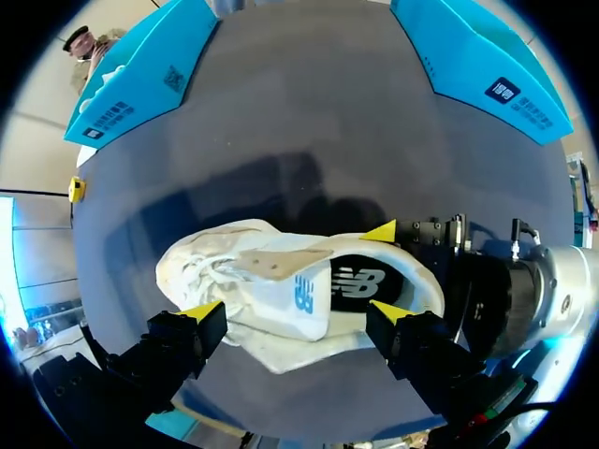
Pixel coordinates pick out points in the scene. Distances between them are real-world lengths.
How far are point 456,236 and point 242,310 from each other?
18.8cm

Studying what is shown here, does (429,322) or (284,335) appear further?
(284,335)

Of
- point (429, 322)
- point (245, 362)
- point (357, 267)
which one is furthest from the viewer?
point (245, 362)

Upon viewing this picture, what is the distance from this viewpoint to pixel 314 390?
0.22 m

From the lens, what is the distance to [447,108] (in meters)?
0.18

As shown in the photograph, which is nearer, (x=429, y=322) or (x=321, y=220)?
(x=429, y=322)

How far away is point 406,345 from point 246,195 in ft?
0.71

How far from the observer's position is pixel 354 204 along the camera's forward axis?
0.21 m

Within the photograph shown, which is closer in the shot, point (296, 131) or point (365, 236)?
point (365, 236)

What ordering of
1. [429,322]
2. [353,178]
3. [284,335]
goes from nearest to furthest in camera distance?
1. [429,322]
2. [284,335]
3. [353,178]

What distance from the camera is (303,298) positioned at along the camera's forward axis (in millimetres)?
126

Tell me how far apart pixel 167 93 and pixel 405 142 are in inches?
14.13

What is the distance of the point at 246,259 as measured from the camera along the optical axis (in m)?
0.13

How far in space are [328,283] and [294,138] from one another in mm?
173

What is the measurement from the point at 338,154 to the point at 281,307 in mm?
171

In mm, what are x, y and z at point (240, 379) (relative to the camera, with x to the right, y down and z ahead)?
(-91, 238, 237)

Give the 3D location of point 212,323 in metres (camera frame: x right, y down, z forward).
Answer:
(-0.043, 0.048, 0.086)

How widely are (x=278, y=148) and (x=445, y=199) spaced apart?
214mm

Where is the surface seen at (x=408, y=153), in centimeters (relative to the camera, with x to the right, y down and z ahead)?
(13.3, -9.0, 19.8)

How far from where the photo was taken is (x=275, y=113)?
0.728 feet

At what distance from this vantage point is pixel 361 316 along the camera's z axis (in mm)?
162

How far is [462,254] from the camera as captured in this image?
5.06 inches

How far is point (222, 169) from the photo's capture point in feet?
0.77
